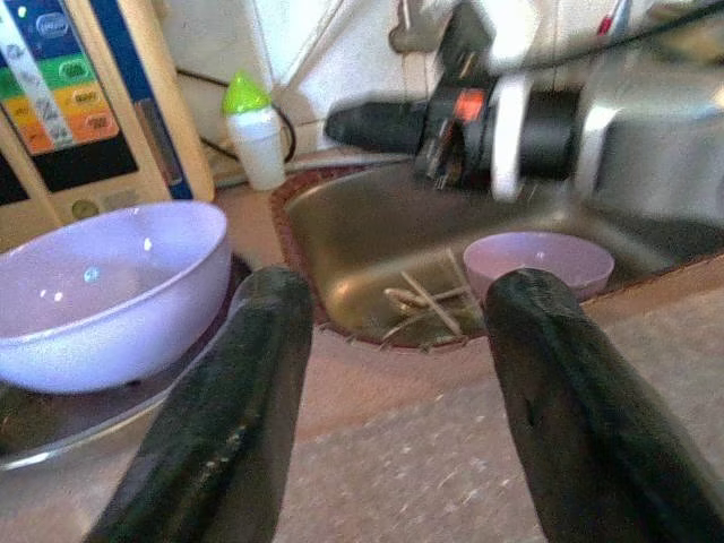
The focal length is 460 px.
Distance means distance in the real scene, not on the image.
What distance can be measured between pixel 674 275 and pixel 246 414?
26.9 centimetres

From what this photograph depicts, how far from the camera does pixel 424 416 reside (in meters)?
0.197

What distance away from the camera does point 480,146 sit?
0.202 meters

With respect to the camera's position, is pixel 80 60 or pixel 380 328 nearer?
pixel 80 60

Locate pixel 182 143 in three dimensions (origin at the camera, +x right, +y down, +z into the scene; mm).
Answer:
(-154, -110, 375)

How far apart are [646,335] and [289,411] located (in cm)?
20.5

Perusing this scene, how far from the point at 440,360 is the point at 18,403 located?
0.731 feet

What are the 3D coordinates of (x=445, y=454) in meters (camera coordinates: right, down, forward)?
(0.031, 0.072, 0.180)

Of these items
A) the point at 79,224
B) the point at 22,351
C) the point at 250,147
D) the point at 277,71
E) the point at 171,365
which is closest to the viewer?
the point at 22,351

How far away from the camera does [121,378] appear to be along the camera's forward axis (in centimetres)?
21.6

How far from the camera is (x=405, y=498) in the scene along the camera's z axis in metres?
0.168

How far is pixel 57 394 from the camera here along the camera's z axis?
216 mm

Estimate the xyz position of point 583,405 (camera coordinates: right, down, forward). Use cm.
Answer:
(3.0, 1.8, 6.3)

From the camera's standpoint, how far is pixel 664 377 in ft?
0.637

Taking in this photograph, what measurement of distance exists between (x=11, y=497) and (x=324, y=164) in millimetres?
395

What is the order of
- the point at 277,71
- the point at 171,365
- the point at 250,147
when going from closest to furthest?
the point at 171,365, the point at 250,147, the point at 277,71

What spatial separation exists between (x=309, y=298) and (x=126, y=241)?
24.3 centimetres

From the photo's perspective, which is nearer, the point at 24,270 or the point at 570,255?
the point at 24,270

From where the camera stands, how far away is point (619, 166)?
6.95 inches

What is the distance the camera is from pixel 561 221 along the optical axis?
593 millimetres

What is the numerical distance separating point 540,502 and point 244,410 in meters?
0.053

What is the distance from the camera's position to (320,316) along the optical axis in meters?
0.273

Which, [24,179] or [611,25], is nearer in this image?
[24,179]
